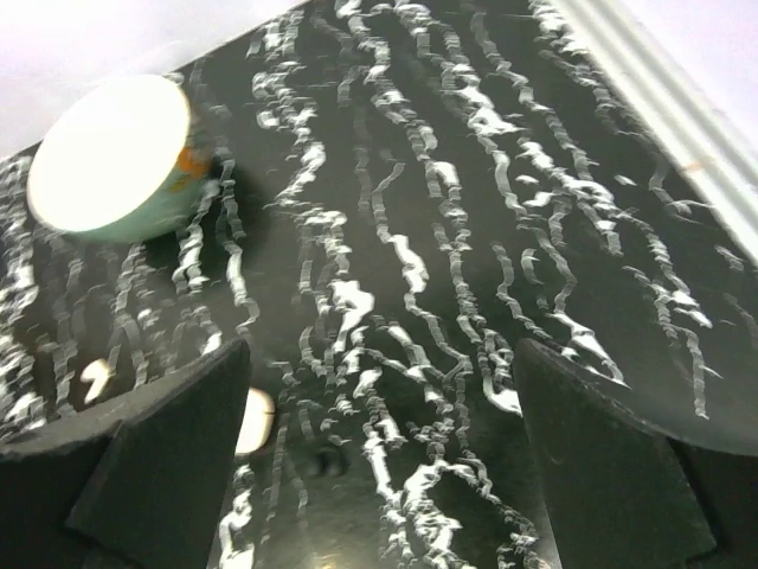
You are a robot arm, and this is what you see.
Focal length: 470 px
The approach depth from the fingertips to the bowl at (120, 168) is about 245 mm.
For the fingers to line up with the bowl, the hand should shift 218 mm left.
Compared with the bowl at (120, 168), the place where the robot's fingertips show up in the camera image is lower.
